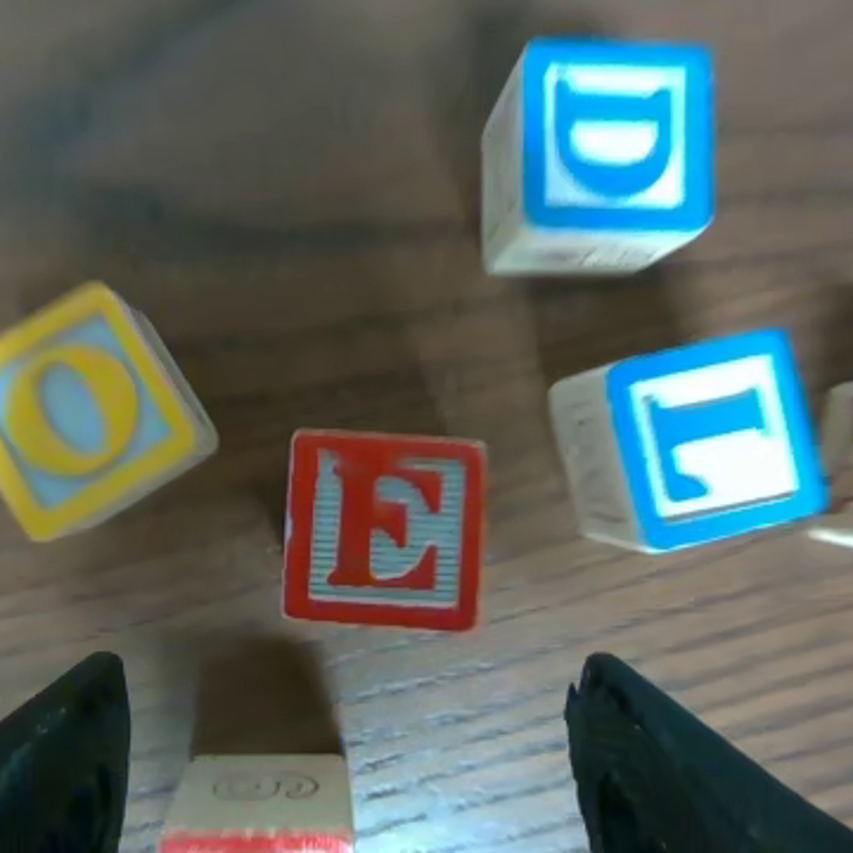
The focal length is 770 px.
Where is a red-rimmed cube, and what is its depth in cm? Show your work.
Position in the image: (257, 806)
Edges: (171, 803), (351, 803)
Size in pixels = 351 - 171 = 180 px
Actual size ≈ 2.9 cm
Depth = focal length × actual size / size in pixels = 770 × 2.9 / 180 = 12.4 cm
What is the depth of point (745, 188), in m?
0.150
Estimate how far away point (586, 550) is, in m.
0.146
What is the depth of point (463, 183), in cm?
14.9
